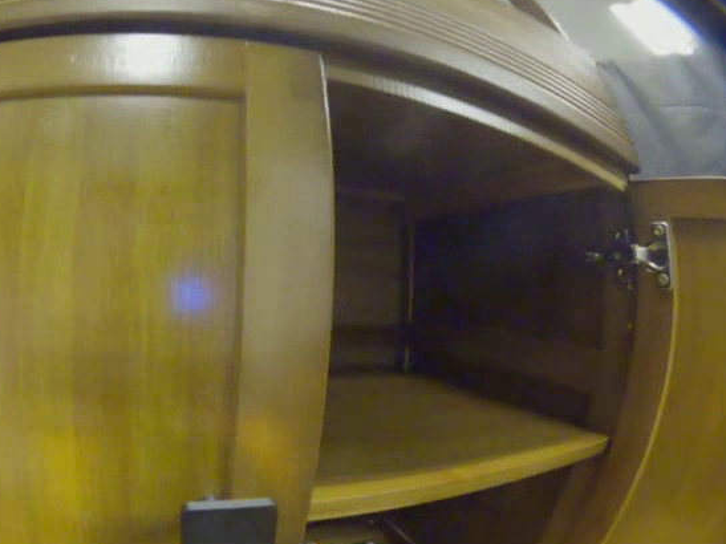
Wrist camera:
Query: What's the camera depth reading for the point at [516, 446] in millimeters?
Result: Close to 235 mm.
Query: What's the camera depth reading for the point at [486, 532] in millimeters?
Result: Close to 346 mm.
Query: What's the camera depth reading for the point at [372, 295] in millimeters?
Result: Close to 513 mm.
Query: What's the camera depth reading for the point at [479, 81] in millimeters?
Result: Close to 183 mm.
Query: What's the camera depth reading for the point at [502, 540] in millimeters?
Result: Close to 321 mm.
Query: What's the camera depth reading for the point at [442, 492] in millimeters?
Result: Close to 187 mm.
Query: 700 mm — is the point at [497, 516] closer than that to the camera? True or false?
Result: True.
